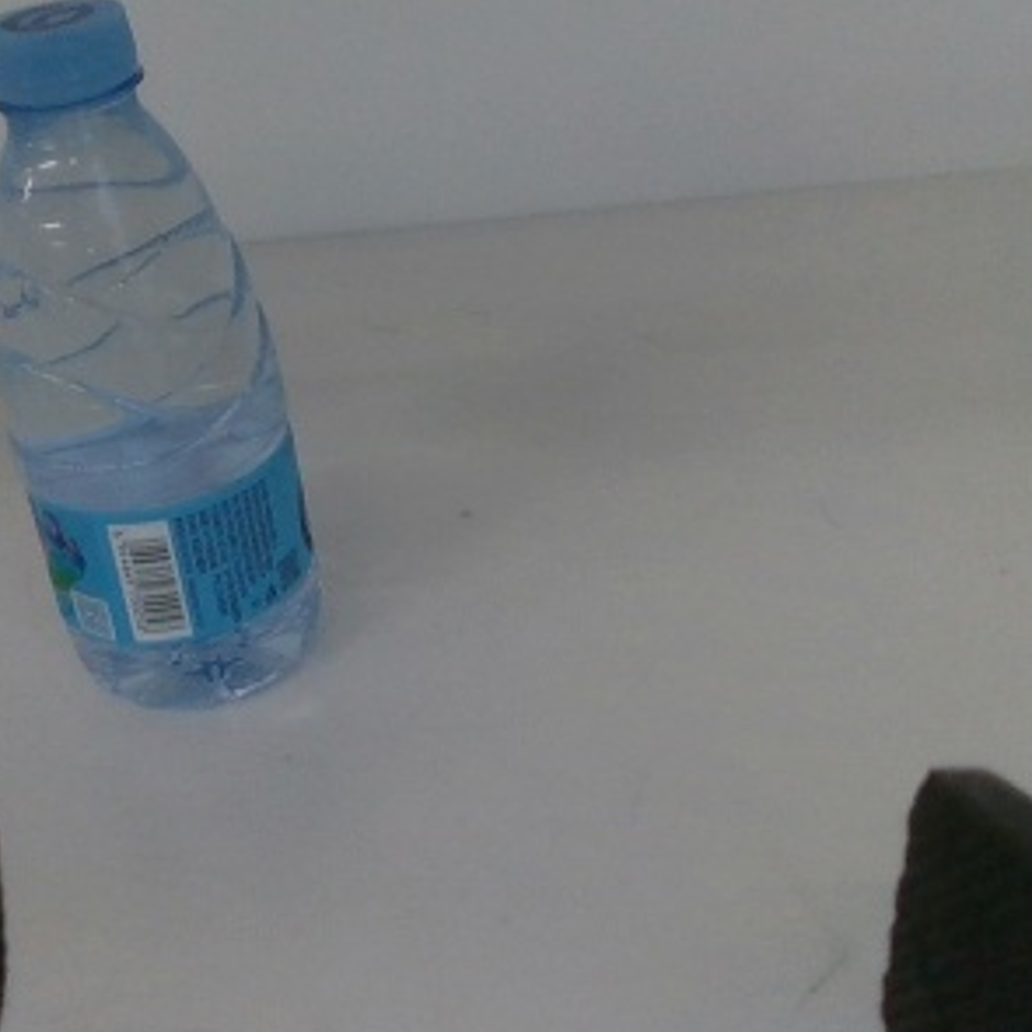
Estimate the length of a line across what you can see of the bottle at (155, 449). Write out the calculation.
Actual size ≈ 16.6 cm
Endpoints: (44, 4), (218, 699)
Size in the image = √((218 - 44)² + (699 - 4)²) = 716 px
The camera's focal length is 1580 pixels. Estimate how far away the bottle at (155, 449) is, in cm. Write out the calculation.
Depth = focal length × actual size / size in the image = 1580 × 16.6 / 716 = 36.6 cm
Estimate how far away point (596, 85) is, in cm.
61.4
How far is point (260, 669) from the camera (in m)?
0.389
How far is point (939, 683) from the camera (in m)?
0.368
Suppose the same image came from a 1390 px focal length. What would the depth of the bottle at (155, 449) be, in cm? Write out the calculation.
Depth = focal length × actual size / size in the image = 1390 × 16.6 / 716 = 32.2 cm
